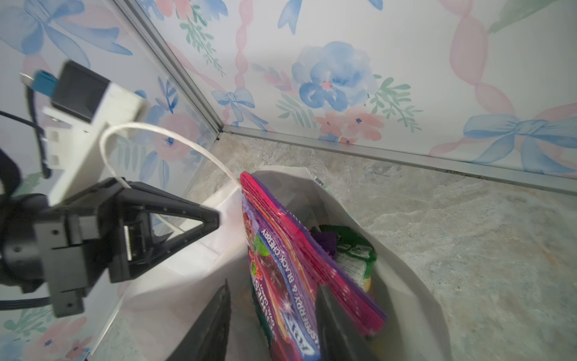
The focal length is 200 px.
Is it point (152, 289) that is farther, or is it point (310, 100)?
point (310, 100)

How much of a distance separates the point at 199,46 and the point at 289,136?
287 mm

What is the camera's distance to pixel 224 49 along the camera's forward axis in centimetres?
42.9

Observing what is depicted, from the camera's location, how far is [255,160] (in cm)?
54.9

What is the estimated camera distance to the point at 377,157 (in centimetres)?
44.4

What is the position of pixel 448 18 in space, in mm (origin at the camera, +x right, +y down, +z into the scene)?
(213, -184, 245)

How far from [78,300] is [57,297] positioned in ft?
0.04

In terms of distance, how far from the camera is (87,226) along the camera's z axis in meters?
0.12

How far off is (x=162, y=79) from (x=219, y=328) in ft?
1.98

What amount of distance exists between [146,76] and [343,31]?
45.6cm

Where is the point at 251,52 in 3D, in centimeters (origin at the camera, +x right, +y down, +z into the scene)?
(-4.4, -24.2, 40.6)

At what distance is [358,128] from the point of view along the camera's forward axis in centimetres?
44.4

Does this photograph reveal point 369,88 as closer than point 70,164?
No

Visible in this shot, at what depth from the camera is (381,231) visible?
370 millimetres

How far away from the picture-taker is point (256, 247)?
6.28 inches

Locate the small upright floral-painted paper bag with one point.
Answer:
[403,281]

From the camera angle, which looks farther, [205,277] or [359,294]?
[205,277]

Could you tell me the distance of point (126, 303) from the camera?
0.568ft

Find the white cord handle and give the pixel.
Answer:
[140, 126]

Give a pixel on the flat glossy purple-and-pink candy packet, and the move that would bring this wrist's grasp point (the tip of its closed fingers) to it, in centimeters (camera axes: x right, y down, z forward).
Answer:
(281,250), offset (0.6, -0.7, 4.1)
